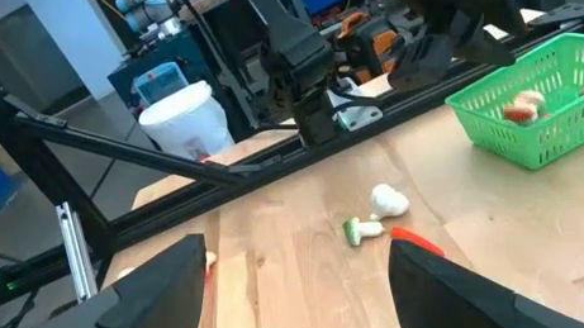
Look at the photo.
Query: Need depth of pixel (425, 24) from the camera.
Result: About 362 mm from the camera.
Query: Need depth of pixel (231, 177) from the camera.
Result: About 585 mm from the camera.
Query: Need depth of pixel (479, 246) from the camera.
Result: About 349 mm from the camera.
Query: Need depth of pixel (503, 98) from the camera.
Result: About 468 mm from the camera.
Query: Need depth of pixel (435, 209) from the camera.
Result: About 405 mm from the camera.
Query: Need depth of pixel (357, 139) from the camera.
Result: About 572 mm from the camera.
